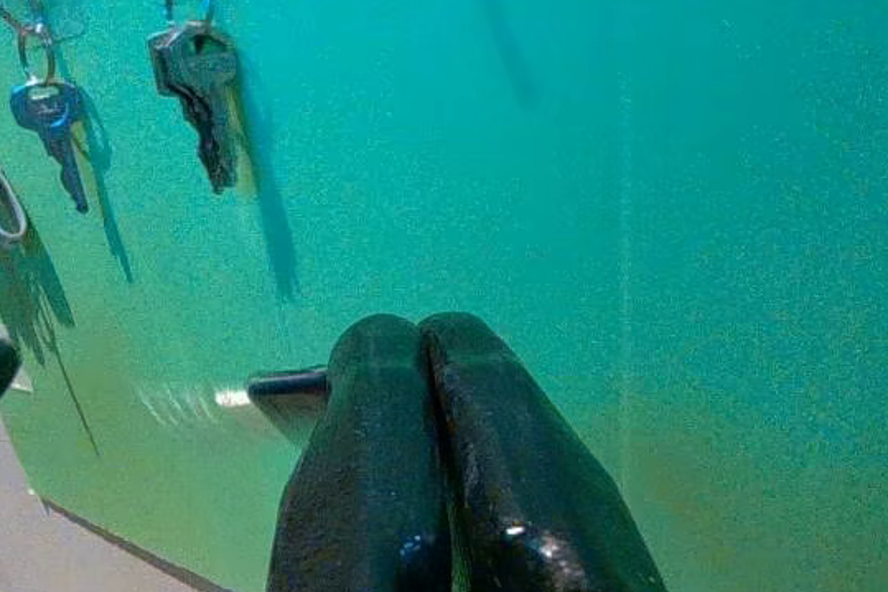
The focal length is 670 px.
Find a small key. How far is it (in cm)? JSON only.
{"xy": [193, 55], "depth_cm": 18.4}
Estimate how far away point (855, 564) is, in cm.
14.4
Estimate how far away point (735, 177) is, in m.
0.129
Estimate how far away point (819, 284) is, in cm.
12.7
